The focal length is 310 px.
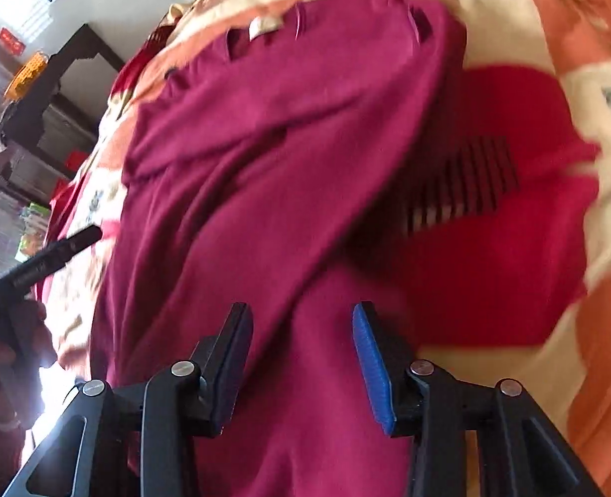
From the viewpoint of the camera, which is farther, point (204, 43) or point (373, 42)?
point (204, 43)

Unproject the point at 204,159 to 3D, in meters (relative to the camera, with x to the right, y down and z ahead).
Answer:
(-0.102, -0.088, 0.288)

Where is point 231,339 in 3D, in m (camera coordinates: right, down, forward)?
(-0.022, 0.028, 0.090)

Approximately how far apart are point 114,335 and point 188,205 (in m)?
0.148

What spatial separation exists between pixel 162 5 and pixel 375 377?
177.3 cm

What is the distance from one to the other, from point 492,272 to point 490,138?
0.317 feet

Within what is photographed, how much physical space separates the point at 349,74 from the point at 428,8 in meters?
0.093

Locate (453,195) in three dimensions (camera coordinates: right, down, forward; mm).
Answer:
(95, -33, 179)

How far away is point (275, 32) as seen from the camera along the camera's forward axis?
0.286 metres

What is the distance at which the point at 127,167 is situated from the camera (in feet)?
1.087

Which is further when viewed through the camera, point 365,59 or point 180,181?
point 180,181

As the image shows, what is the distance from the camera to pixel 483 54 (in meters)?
0.185

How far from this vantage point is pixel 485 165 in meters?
0.174

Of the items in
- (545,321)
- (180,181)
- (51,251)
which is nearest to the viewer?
(545,321)

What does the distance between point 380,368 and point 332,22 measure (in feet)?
1.006

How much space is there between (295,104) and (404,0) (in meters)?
0.147

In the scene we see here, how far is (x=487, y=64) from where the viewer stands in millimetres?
184

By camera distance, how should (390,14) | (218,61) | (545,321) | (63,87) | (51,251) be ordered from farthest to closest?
(63,87) > (218,61) > (390,14) > (51,251) > (545,321)

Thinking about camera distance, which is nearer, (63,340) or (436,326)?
(436,326)

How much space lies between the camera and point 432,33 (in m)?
0.177

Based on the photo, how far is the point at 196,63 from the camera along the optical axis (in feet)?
1.126

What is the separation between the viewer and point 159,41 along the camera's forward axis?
0.461 m

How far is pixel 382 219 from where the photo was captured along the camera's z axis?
0.192 meters
